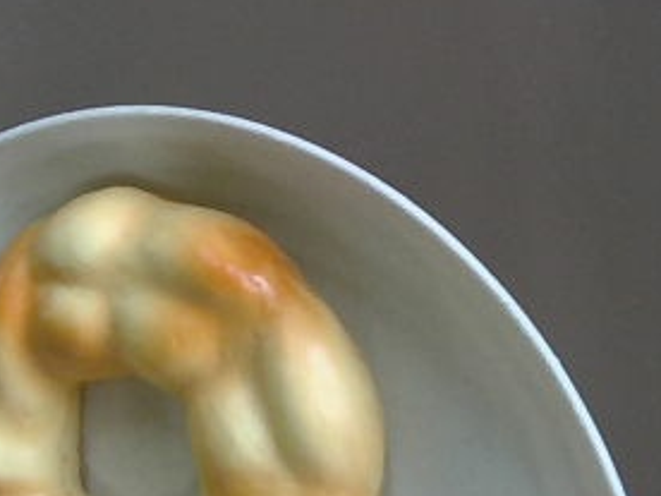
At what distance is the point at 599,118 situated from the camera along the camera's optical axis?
1.225ft

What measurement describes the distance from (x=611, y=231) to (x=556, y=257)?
2.0 cm

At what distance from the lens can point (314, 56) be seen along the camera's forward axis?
0.42 metres

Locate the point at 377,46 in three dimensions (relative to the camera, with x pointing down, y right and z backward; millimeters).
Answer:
(-75, 17, -410)

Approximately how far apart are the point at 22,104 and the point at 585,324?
0.860 ft

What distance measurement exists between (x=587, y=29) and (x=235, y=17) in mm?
141

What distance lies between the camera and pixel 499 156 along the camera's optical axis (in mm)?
388

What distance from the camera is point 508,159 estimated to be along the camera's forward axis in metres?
0.39

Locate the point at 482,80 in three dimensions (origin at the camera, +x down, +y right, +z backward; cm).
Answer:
(-6.0, 5.4, -39.2)

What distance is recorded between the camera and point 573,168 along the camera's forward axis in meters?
0.38

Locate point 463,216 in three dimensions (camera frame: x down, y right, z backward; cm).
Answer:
(-1.1, 4.7, -39.3)

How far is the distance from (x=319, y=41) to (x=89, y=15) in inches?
4.44

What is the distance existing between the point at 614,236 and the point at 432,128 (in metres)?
0.07

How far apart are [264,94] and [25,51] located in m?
0.13

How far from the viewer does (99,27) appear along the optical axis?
18.38 inches

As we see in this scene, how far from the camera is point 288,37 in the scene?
0.43 metres

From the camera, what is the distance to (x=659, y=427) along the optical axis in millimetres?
362

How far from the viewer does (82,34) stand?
0.47 metres
